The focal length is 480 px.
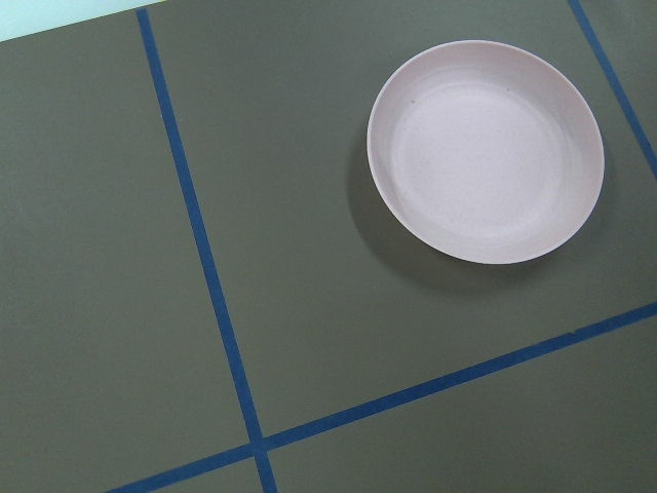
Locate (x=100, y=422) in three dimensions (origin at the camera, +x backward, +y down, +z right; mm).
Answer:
(-361, 132, -173)

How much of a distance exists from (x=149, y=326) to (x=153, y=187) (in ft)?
0.38

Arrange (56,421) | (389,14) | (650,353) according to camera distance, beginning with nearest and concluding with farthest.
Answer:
(56,421)
(650,353)
(389,14)

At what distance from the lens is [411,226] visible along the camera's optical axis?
382 millimetres

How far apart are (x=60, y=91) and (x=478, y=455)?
1.520 ft

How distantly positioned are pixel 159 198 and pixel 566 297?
0.35 metres

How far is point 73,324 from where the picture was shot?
37.5 cm

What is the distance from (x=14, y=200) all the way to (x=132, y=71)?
0.15 m

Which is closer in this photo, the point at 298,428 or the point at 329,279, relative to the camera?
the point at 298,428

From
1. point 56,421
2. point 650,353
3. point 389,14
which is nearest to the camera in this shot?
point 56,421

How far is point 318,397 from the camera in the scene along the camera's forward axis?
14.63 inches

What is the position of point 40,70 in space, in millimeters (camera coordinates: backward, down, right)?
(-421, -158, -256)

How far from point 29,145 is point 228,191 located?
6.89 inches

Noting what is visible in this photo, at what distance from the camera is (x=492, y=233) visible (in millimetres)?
402

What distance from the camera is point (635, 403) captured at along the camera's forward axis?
38.1 cm

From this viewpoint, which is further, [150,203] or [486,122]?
[486,122]

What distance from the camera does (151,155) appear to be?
1.340 feet

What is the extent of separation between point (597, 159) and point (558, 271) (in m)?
0.10

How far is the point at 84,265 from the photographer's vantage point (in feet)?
1.26

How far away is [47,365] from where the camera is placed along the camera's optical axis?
1.206ft

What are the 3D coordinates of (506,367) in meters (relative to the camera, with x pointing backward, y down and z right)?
(-0.383, 0.095, 0.143)

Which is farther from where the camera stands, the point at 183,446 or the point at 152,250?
the point at 152,250

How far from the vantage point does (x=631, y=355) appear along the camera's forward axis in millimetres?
389
